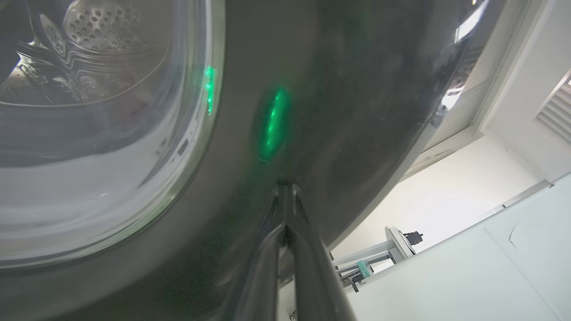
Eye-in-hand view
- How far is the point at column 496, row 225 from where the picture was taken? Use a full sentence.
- Looking through the camera, the point at column 496, row 225 is about 104.1 centimeters away.
